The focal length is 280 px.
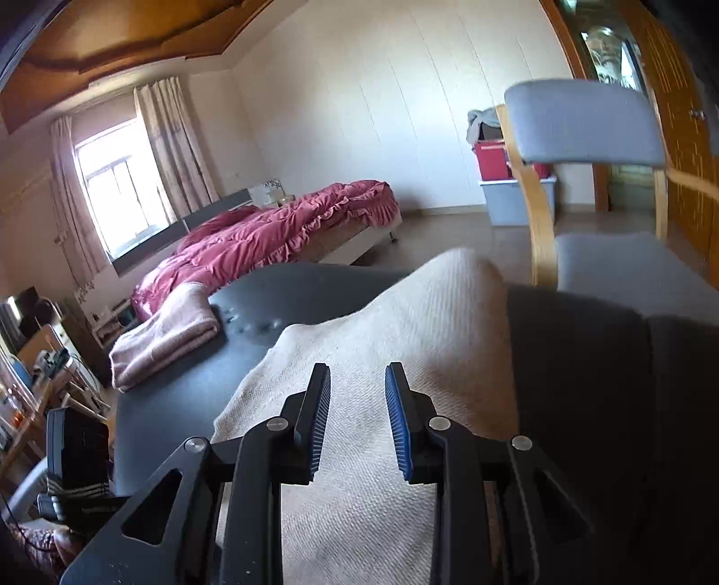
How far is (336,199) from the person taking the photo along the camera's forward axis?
158.5 cm

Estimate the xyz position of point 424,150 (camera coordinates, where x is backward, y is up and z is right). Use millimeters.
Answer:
(-2151, 1346, 625)

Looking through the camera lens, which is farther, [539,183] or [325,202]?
[325,202]

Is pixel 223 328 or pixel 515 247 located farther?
pixel 515 247

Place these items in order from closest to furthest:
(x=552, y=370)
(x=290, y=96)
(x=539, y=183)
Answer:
(x=552, y=370) → (x=539, y=183) → (x=290, y=96)

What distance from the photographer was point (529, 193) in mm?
324

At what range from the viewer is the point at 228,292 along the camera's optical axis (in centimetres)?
66.5

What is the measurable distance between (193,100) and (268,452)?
393.2 cm

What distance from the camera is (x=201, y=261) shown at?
48.69 inches

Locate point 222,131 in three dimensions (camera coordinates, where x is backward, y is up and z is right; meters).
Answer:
(-2.751, 2.171, -1.674)

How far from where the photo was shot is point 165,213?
94.29 inches

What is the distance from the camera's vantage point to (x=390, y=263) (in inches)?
70.56

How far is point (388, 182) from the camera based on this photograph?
2.547 meters

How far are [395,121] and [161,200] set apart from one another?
2.508 metres

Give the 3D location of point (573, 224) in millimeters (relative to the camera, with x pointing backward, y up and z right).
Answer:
(-1496, 567, 1593)

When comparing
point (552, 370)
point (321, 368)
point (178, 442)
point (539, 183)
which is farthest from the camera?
point (539, 183)

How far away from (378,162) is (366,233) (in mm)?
1203

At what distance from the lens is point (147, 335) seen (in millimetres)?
449

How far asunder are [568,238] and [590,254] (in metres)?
0.107

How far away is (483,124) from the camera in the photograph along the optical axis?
143.5 cm

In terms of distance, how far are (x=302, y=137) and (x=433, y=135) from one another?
5.089 feet

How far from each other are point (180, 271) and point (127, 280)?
1582 mm

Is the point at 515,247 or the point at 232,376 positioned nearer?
the point at 232,376
